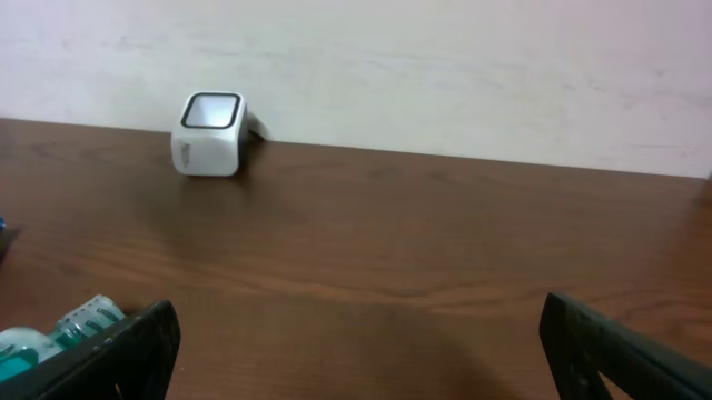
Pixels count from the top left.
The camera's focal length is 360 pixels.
Input: For alignment with the scanner, what lateral step should the arm take in metres?
Output: left 0.189 metres
Input: Compute the distance along the gripper's forward axis from the finger tips to the scanner. Use metres.
Output: 0.386 metres
